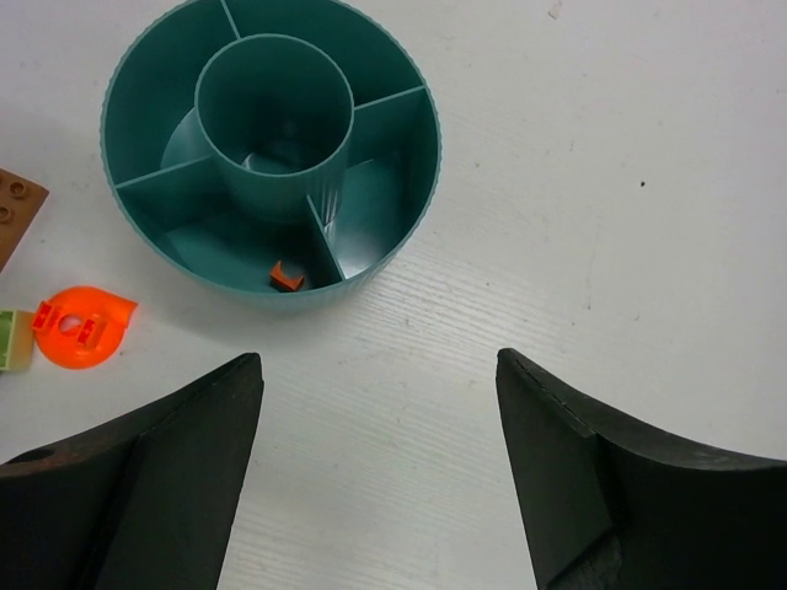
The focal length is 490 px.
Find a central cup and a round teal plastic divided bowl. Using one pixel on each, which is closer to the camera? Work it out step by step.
Central cup: at (274, 107), depth ≈ 24.4 cm
Round teal plastic divided bowl: at (272, 132), depth ≈ 27.2 cm
Compare the depths: 24.4 < 27.2
Answer: central cup
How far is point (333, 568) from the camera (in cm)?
28.1
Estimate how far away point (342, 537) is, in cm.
28.4
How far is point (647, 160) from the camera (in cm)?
36.1
